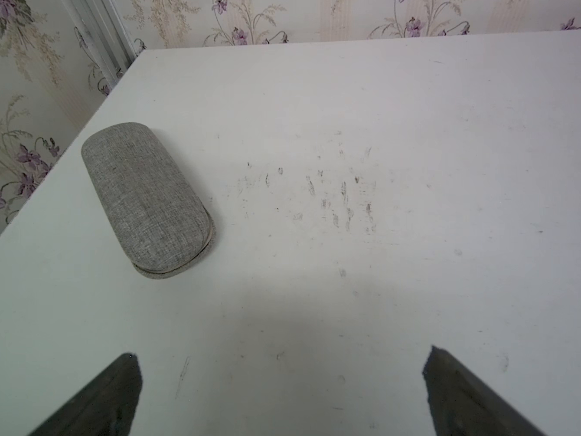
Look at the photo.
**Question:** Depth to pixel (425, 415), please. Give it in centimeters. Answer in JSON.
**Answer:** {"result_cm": 14.5}

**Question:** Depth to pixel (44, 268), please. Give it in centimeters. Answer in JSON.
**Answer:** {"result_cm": 21.3}

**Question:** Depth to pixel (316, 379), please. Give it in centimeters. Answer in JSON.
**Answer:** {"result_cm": 15.9}

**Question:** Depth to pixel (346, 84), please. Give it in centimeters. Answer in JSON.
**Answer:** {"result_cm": 31.5}

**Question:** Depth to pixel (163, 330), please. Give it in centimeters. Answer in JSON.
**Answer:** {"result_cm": 18.1}

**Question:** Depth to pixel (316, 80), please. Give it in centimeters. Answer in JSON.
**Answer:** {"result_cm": 32.5}

